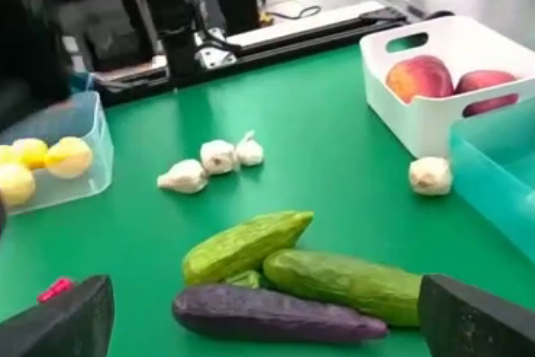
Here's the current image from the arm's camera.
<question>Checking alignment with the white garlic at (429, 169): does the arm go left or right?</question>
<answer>right</answer>
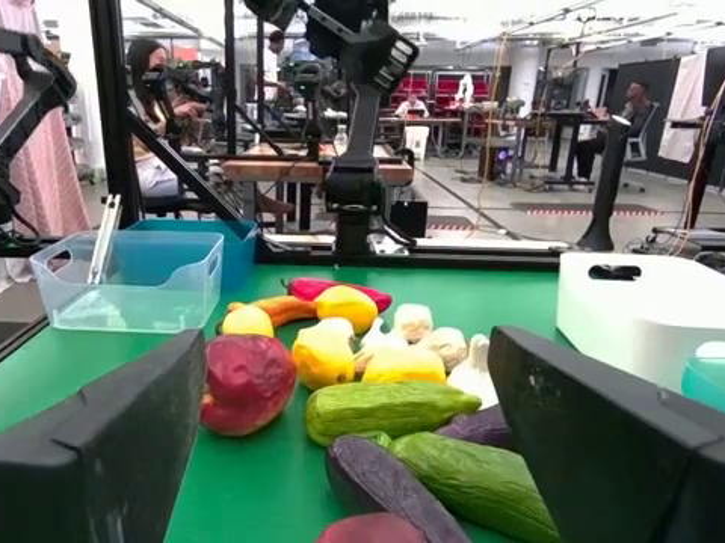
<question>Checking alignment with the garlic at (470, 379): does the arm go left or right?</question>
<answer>right</answer>
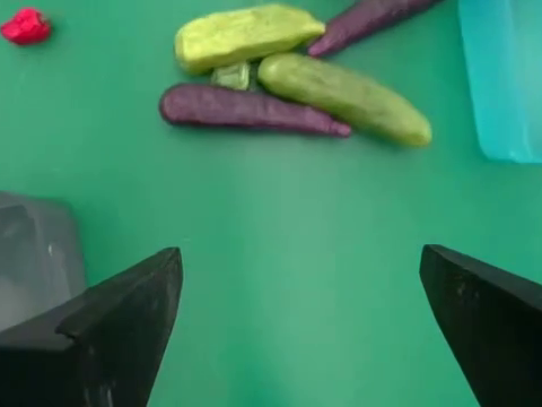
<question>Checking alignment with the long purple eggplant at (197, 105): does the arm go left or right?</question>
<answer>left</answer>
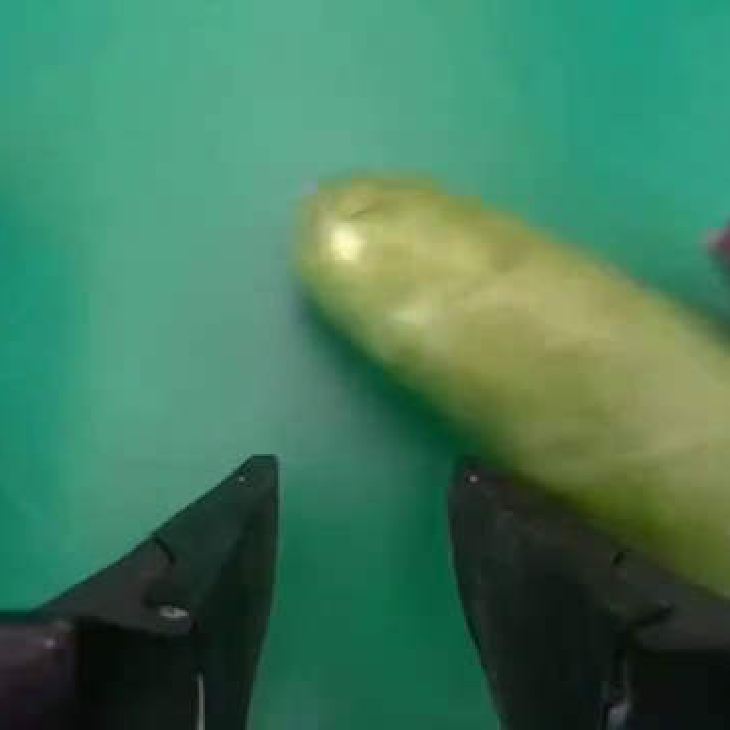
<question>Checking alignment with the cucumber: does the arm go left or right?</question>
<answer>right</answer>
